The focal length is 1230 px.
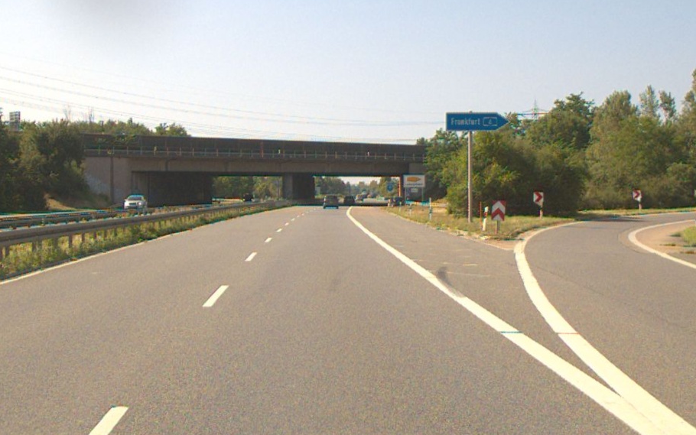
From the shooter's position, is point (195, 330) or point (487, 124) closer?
point (195, 330)

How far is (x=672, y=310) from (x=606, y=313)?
49.8 inches

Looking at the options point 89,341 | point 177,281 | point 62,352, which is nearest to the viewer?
point 62,352

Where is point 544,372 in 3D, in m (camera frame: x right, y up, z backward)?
(1.73, -1.30, -10.95)

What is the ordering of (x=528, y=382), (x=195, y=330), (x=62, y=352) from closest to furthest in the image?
(x=528, y=382), (x=62, y=352), (x=195, y=330)

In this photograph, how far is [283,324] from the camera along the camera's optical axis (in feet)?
48.0

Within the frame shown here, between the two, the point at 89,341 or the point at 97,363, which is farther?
the point at 89,341

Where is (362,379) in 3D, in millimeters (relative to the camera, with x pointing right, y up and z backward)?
(117, -1305, -10481)

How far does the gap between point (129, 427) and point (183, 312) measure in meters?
7.85

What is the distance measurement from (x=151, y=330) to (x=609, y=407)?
628 cm

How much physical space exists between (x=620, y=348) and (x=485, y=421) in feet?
14.9

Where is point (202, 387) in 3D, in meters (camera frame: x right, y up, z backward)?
(-1.17, -1.30, -9.88)

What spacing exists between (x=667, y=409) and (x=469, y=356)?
10.3ft

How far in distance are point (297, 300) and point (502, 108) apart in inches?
1962

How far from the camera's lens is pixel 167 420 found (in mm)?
8488

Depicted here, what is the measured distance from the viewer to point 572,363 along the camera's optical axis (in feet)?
37.6

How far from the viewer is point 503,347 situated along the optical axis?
41.3 feet

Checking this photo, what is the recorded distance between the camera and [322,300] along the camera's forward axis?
18.0 meters

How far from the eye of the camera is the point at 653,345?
42.7 feet

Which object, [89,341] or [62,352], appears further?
[89,341]

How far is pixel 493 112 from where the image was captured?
219ft

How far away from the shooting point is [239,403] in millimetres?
9292

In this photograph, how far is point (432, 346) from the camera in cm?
1261
